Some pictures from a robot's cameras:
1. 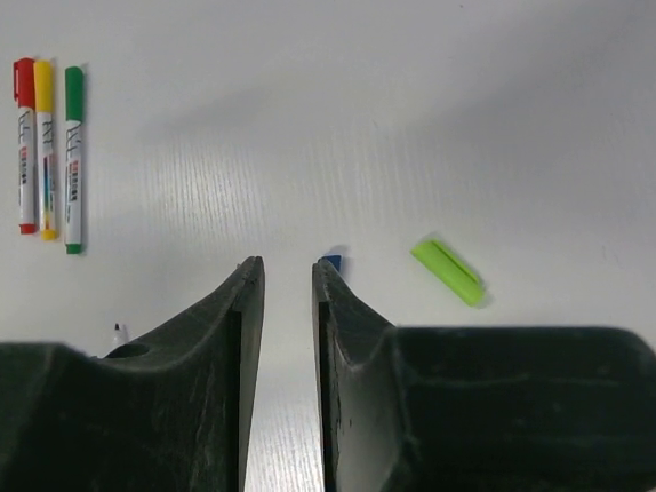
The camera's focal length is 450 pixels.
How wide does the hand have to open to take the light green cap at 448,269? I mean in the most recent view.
17 millimeters
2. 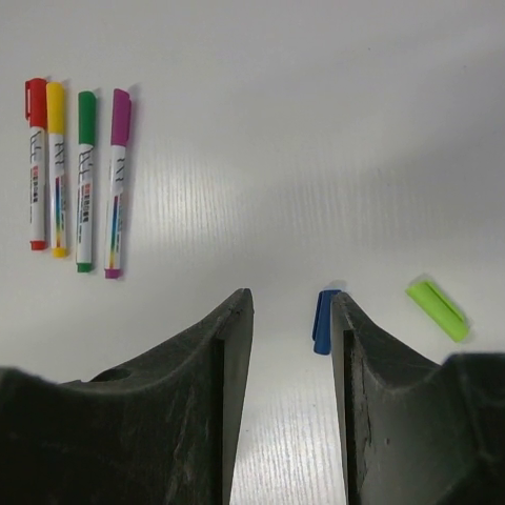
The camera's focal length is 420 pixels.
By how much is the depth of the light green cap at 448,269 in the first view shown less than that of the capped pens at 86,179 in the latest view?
83 millimeters
